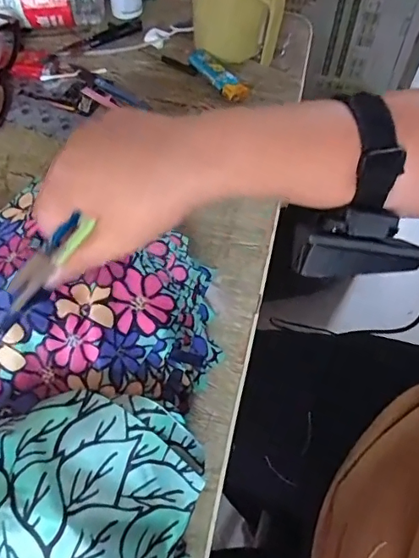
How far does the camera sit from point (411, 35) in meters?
1.395

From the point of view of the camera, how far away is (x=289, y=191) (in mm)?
277

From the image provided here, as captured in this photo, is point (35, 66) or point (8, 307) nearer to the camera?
point (8, 307)

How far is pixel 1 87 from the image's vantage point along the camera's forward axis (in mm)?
478

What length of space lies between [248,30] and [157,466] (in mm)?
428

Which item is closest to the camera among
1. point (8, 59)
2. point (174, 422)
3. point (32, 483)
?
point (32, 483)

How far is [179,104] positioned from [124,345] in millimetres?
304

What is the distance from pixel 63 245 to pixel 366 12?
1371mm

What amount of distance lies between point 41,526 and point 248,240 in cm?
26.2

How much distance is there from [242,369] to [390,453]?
0.111 m

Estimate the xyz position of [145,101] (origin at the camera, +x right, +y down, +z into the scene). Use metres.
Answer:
(-0.066, -0.181, 0.488)

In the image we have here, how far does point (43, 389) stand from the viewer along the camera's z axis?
265mm

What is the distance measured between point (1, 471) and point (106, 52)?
45.9cm

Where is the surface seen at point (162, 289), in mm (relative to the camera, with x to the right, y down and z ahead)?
(-30, 6, 297)

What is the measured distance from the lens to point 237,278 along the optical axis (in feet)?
1.253

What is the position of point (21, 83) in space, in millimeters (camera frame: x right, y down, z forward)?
(-197, -205, 492)

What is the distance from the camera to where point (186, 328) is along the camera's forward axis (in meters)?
0.309

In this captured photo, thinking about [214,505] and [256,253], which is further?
[256,253]

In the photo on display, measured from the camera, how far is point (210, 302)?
1.215 feet

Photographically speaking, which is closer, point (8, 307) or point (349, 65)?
point (8, 307)

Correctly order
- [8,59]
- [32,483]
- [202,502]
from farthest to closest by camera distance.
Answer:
[8,59] > [202,502] > [32,483]

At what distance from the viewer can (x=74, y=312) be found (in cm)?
27.4

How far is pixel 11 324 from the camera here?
268 millimetres
